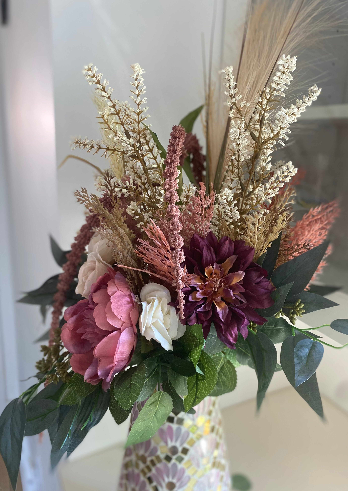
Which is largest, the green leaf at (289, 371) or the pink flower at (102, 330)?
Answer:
the pink flower
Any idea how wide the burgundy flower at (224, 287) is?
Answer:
13 cm
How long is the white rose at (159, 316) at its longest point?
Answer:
7 cm
